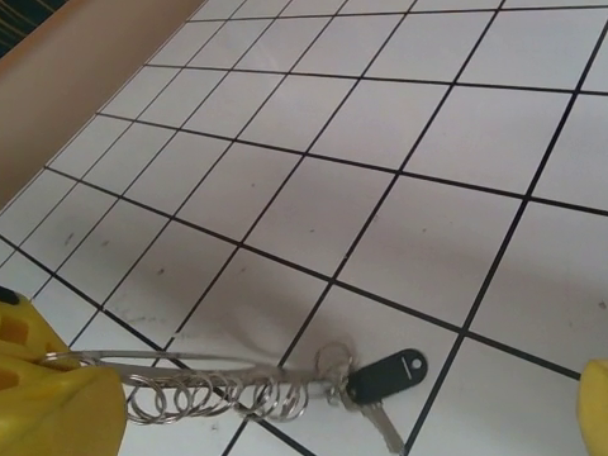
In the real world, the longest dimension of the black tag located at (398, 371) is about 0.050 m.
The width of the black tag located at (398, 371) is 0.019 m.
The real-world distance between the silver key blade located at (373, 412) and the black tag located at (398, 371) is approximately 0.027 m.
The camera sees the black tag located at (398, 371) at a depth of 0.288 m.
